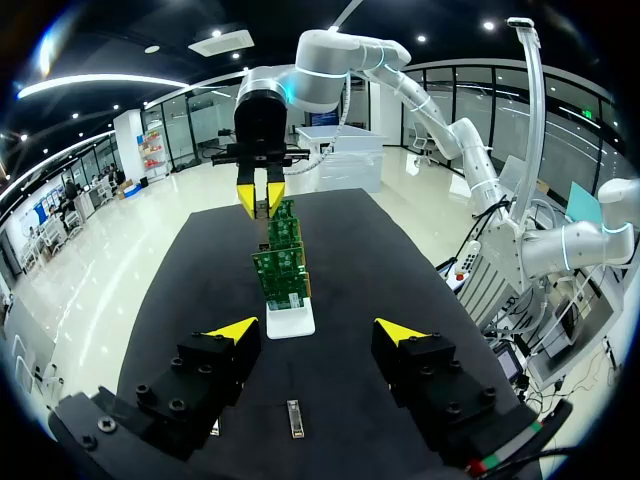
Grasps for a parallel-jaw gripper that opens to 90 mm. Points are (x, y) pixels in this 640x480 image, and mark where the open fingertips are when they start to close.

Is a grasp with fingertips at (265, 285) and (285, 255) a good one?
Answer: Yes

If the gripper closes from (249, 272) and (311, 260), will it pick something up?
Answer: Yes

